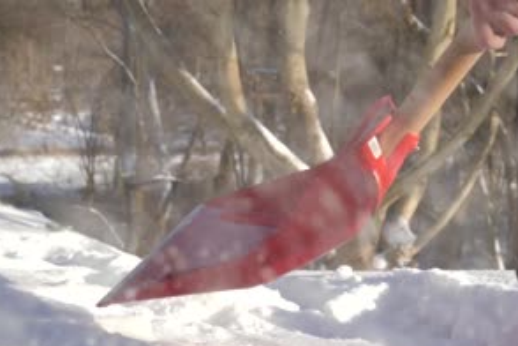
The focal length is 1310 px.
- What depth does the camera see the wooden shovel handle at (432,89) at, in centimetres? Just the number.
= 191.8
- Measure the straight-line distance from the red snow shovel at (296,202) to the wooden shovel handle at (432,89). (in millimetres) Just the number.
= 275
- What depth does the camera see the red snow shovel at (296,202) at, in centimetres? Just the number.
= 200.4
